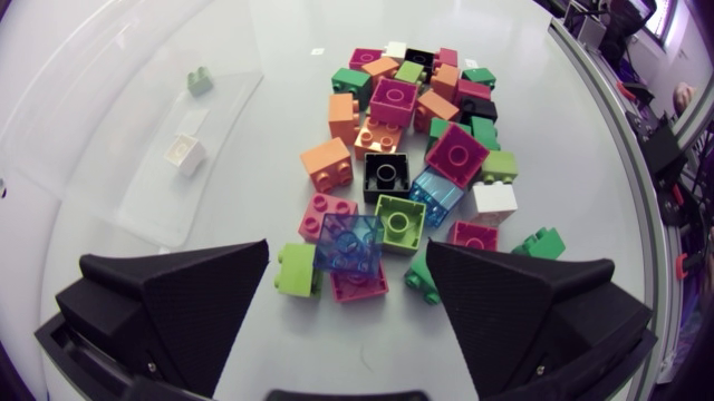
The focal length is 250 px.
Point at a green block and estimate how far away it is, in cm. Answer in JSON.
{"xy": [399, 212], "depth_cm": 16.7}
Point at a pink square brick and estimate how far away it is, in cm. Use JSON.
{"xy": [457, 155], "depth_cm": 15.4}
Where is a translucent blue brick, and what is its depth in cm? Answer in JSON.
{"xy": [348, 252], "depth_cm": 13.2}
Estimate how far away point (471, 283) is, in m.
0.067
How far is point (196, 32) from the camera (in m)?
0.146
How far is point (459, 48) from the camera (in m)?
0.280
